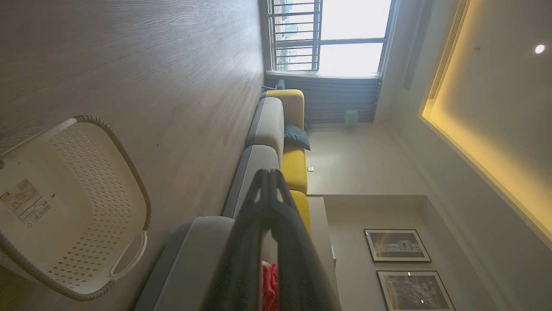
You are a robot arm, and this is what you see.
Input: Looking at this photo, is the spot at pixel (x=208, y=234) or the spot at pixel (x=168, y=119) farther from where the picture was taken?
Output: The spot at pixel (x=168, y=119)
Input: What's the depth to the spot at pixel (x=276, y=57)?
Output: 3.80 m
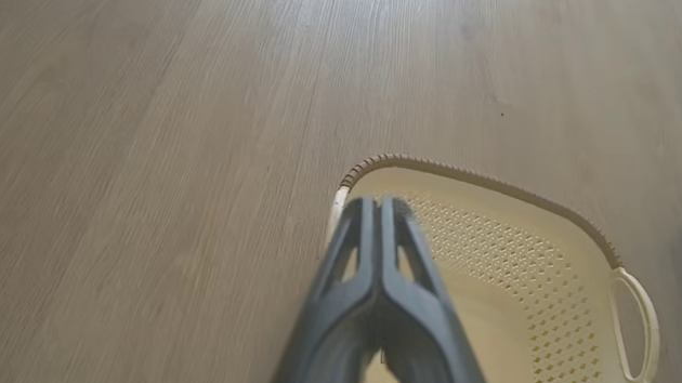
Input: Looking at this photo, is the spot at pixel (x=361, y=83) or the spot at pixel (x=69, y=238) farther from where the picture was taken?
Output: The spot at pixel (x=361, y=83)
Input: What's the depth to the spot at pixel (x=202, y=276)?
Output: 0.55 m
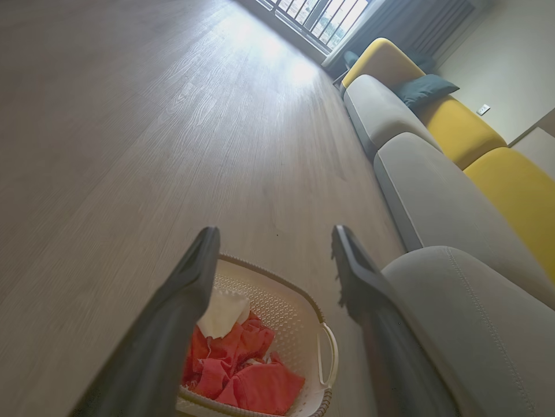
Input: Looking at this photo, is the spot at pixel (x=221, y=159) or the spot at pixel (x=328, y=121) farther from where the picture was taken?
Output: The spot at pixel (x=328, y=121)
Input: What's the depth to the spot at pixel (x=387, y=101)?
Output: 2.06 m
